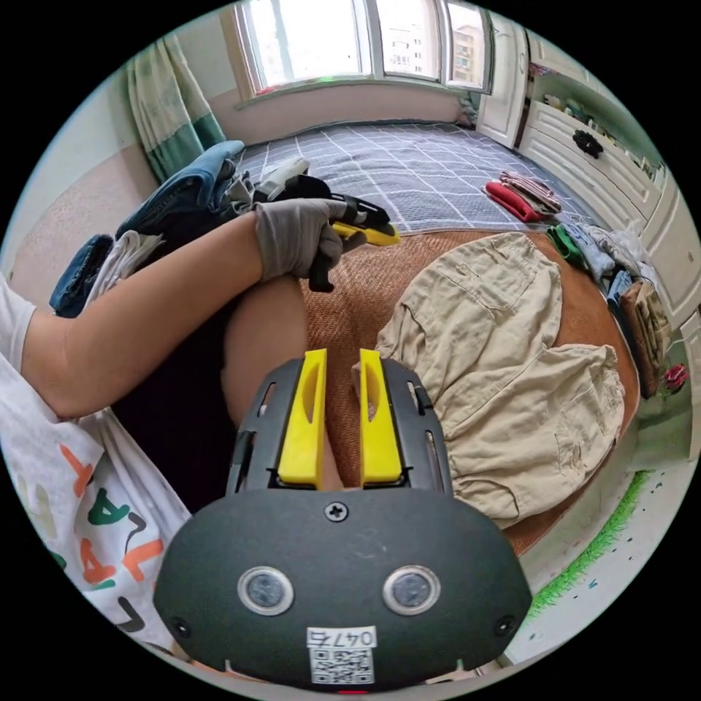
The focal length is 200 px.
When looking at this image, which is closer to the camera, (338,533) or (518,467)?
(338,533)

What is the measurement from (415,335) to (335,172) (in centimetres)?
68.3

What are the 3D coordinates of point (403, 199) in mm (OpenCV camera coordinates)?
(148, -430, 462)

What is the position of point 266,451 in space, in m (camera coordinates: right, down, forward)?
(-0.030, 0.034, 0.065)

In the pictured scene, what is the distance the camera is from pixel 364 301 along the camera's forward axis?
1.099ft

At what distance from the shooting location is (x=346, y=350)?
0.305m

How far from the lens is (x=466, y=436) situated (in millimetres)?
226

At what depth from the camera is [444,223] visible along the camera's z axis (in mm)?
418

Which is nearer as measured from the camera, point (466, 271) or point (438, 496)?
point (438, 496)

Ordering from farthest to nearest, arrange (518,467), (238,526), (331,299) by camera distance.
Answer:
(331,299) > (518,467) > (238,526)

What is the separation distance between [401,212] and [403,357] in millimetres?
401

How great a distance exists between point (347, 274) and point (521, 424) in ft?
1.216

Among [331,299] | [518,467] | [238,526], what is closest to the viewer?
[238,526]

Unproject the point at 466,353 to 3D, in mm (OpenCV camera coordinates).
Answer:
(166, -3, 266)

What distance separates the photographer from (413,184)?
50.8 cm

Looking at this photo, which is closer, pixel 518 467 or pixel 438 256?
pixel 518 467

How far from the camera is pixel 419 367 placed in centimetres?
26.5

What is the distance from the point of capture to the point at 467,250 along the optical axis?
0.375m

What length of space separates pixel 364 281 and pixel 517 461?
36.4 centimetres

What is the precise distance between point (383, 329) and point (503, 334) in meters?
0.198

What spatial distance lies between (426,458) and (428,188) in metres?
0.749

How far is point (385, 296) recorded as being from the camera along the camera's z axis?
0.338 meters

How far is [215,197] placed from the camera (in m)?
0.288
